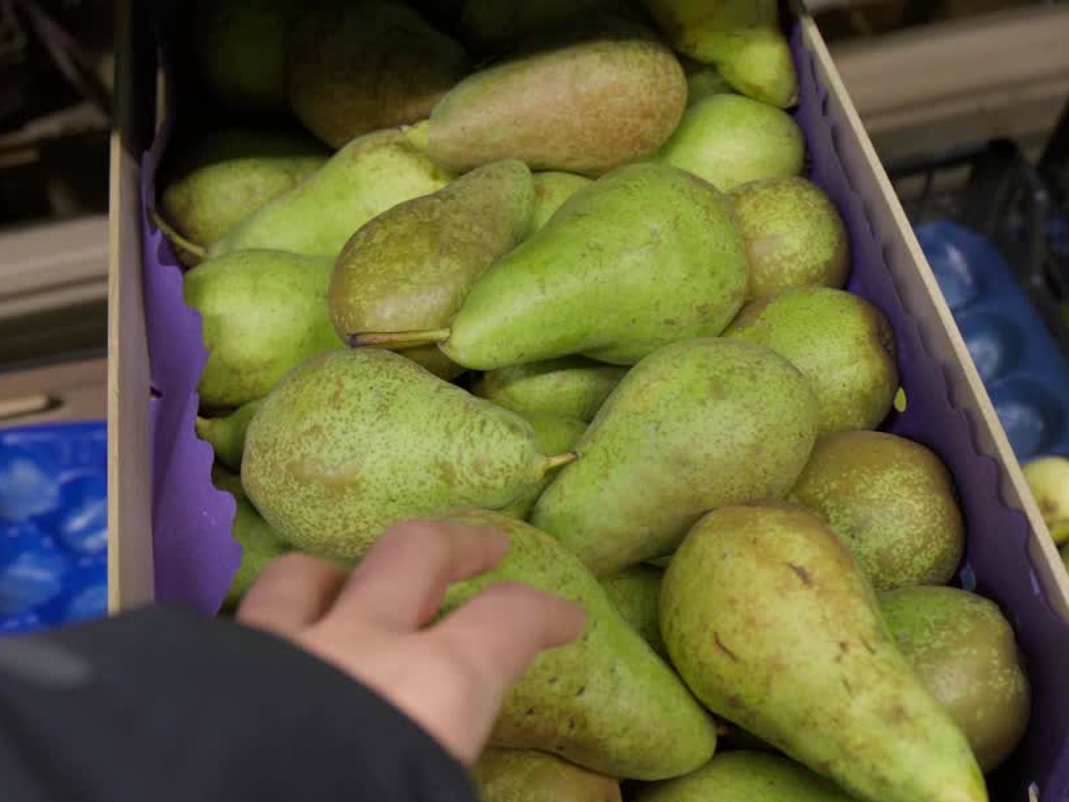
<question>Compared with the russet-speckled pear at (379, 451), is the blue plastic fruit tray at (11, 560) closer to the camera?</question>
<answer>No</answer>
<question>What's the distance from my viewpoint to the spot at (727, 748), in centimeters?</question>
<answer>45.1 centimeters</answer>
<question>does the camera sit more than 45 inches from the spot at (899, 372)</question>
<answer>No</answer>
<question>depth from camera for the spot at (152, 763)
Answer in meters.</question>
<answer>0.225 meters</answer>
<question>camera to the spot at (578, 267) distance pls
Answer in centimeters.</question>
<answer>45.7 centimeters</answer>
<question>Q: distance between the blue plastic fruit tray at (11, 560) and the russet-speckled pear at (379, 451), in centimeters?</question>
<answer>50.0 centimeters</answer>
